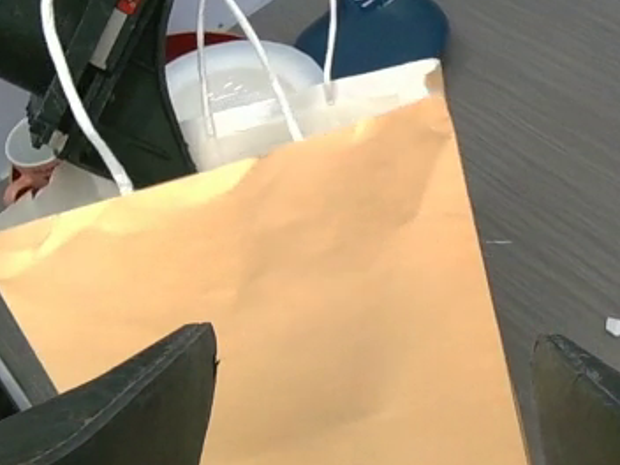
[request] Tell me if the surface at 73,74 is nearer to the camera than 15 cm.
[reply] No
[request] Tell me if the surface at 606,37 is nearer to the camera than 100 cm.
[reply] Yes
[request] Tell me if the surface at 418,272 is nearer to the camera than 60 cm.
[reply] Yes
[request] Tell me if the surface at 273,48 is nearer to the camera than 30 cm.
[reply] No
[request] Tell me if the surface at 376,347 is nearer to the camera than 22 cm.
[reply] No
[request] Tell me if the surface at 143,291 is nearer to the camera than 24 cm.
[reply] No
